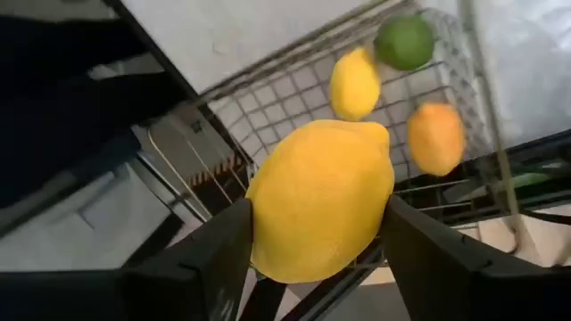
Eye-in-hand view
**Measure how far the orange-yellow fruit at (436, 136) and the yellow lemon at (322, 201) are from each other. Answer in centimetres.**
Approximately 22.2 cm.

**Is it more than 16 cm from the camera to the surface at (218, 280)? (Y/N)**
N.

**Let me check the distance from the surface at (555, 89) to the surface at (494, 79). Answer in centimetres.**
Approximately 4.8 cm.

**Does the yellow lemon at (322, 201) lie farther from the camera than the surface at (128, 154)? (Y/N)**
N.

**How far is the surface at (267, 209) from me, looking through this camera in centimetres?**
Approximately 9.8 cm.

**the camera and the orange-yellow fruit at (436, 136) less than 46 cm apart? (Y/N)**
Y.

